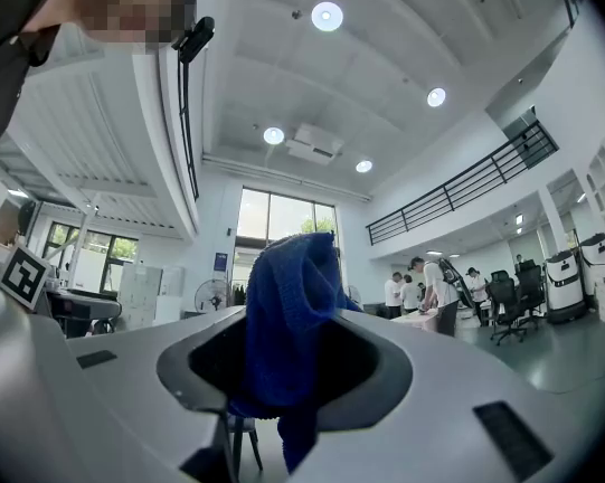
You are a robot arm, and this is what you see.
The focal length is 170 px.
From the camera's point of view, is the spot at (167, 121) or the spot at (355, 91) farther away? Answer: the spot at (355, 91)
Could you tell me how far apart the spot at (167, 121) and the spot at (133, 252) really are? Answer: 3.60 m
What is the depth value of the spot at (214, 252)? Answer: 3.78 m
In this image, is the spot at (133, 252) over 2 m away from the camera? Yes or no? Answer: yes
I want to know how far the spot at (188, 261) is from the camera. Answer: 3.43 m
Which object lies further away from the lens, the spot at (242, 116) or the spot at (187, 310)? Answer: the spot at (242, 116)
